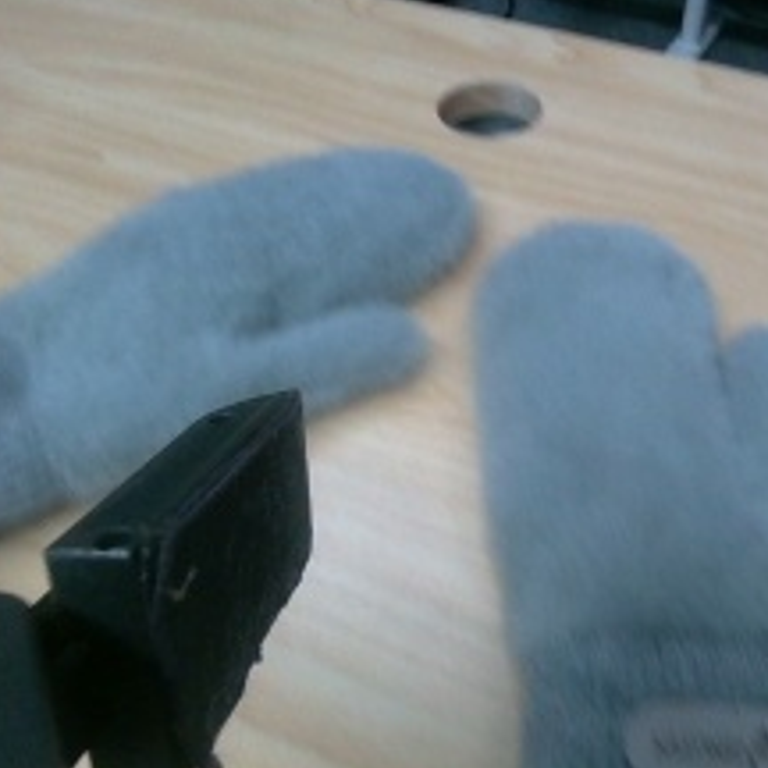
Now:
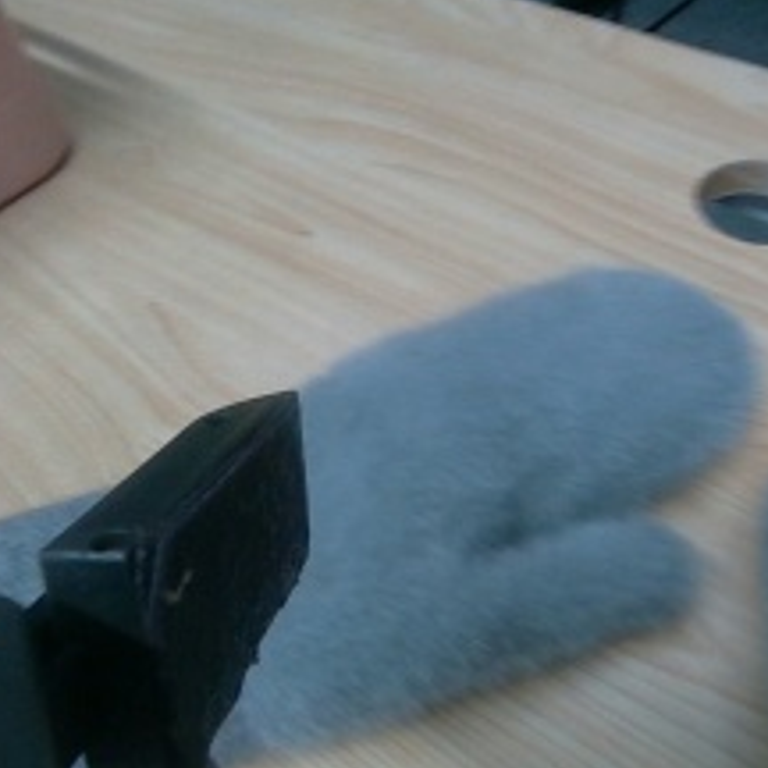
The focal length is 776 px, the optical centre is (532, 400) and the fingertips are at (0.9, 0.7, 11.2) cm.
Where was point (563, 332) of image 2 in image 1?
[313, 183]
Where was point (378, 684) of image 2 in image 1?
[162, 425]
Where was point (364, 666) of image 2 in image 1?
[149, 413]
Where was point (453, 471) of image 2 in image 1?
[219, 277]
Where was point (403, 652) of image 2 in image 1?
[182, 402]
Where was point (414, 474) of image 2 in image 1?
[186, 281]
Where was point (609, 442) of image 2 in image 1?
[350, 255]
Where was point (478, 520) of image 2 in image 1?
[242, 310]
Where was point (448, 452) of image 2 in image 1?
[215, 265]
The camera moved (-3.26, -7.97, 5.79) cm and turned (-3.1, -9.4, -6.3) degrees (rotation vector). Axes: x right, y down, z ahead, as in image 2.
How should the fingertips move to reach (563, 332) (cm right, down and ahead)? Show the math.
Match in image 1: (313, 183)
Lens distortion: small
Corrected for the turn = (313, 183) rotated by (3.1, 9.4, 6.3) degrees = (470, 128)
Disparity in y = 128 - 332 = -204 px
Pixels from centre = 128 - 400 = -272 px
Depth = (focal length × move down - pixels from centre × move ahead) / disparity = (776 × (-7.97) - (-272) × 5.79) / (-204) = (-6184.72 - (-1574.88)) / (-204) = -4609.84 / (-204) = 22.6 cm
Right of the camera = (x - centre x) × depth / focal length = (563 - 532) × 22.6 / 776 = 0.9 cm
Down from the camera = (y - centre y) × depth / focal length = (332 - 400) × 22.6 / 776 = -2.0 cm
From the fingertips = (right, down, depth) - fingertips = (0.9, -2.0, 22.6) - (0.9, 0.7, 11.2) = (0.0, -2.7, 11.4) cm
If I closed now, would that point be between the fingertips? no
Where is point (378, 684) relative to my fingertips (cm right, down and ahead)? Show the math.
Match in image 1: (162, 425)
Lens distortion: small
Corrected for the turn = (162, 425) rotated by (3.1, 9.4, 6.3) degrees = (309, 351)
Disparity in y = 351 - 684 = -333 px
Pixels from centre = 351 - 400 = -49 px
Depth = (focal length × move down - pixels from centre × move ahead) / disparity = (776 × (-7.97) - (-49) × 5.79) / (-333) = (-6184.72 - (-283.71)) / (-333) = -5901.01 / (-333) = 17.7 cm
Right of the camera = (x - centre x) × depth / focal length = (378 - 532) × 17.7 / 776 = -3.5 cm
Down from the camera = (y - centre y) × depth / focal length = (684 - 400) × 17.7 / 776 = 6.5 cm
From the fingertips = (right, down, depth) - fingertips = (-3.5, 6.5, 17.7) - (0.9, 0.7, 11.2) = (-4.4, 5.8, 6.5) cm
If I closed now, would that point be between the fingertips? no
